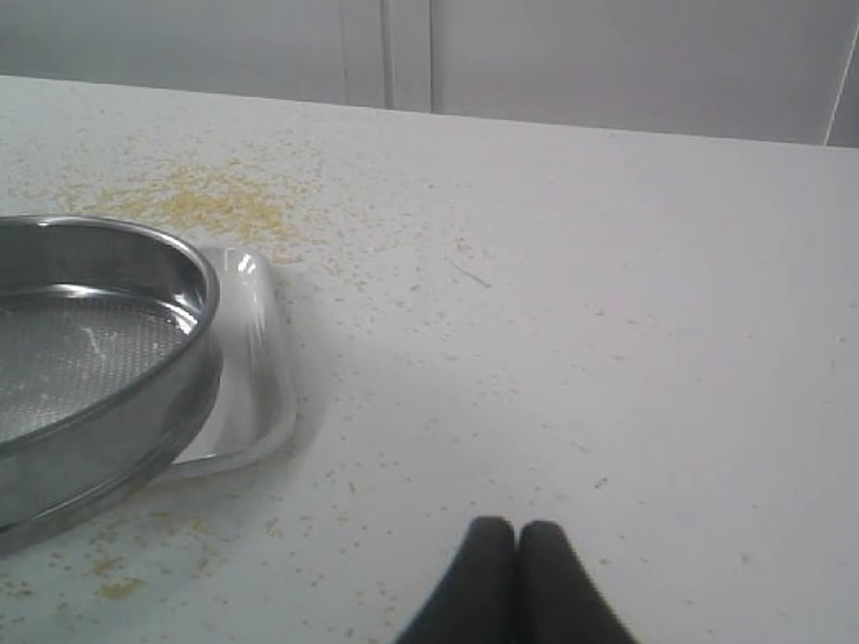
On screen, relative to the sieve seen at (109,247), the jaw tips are lower.
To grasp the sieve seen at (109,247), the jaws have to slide left.
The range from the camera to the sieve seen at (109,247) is 402 mm.
